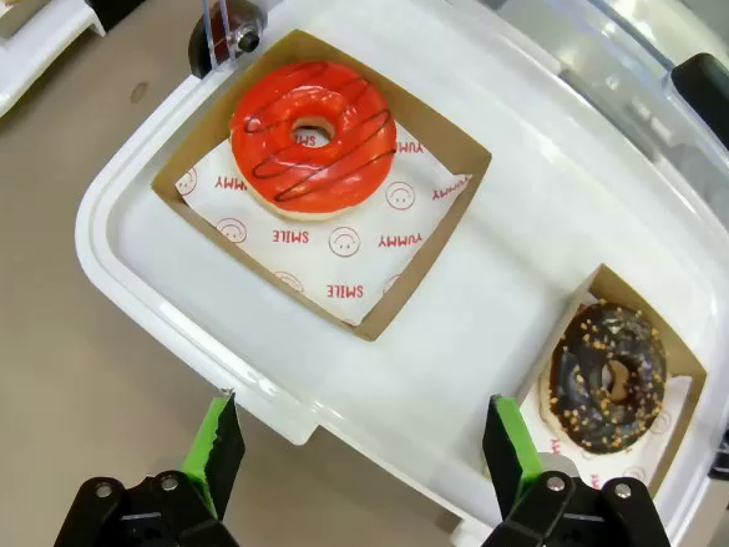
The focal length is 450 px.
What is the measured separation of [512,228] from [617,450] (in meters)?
0.15

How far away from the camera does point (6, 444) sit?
20.4cm

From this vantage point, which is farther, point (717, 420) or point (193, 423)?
point (717, 420)

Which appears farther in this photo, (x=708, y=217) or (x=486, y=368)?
(x=708, y=217)

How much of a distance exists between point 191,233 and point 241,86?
0.290 feet

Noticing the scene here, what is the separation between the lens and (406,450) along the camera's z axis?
0.771ft

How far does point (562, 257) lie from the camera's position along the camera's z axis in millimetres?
277

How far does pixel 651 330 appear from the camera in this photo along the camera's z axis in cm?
24.3

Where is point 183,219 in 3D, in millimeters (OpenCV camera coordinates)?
(-102, -31, 240)

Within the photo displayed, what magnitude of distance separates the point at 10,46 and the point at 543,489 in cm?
41.8

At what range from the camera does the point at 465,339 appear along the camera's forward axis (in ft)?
0.84

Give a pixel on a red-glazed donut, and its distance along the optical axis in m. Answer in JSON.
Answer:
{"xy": [313, 136], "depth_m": 0.247}

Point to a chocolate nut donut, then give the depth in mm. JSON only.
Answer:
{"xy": [607, 379], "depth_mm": 244}

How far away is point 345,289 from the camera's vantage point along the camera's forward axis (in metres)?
0.25

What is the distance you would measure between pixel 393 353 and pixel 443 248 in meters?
0.06

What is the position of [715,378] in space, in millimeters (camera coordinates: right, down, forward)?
(285, 82, 280)

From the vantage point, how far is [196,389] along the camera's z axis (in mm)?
232

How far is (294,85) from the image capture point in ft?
0.75

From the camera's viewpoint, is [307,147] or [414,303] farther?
[414,303]
